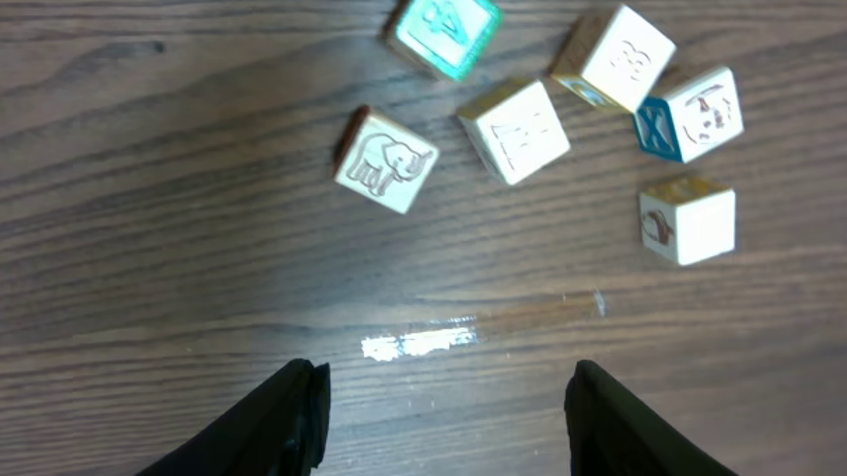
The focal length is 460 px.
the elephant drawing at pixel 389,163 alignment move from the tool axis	0.02 m left / 0.02 m up
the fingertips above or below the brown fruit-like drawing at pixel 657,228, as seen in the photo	below
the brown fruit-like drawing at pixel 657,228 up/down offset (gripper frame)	0.03 m down
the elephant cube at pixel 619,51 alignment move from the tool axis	0.07 m right / 0.06 m up
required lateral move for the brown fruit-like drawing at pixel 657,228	right
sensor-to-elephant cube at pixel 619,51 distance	0.18 m
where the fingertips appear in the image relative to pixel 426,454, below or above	above
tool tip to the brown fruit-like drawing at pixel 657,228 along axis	0.13 m
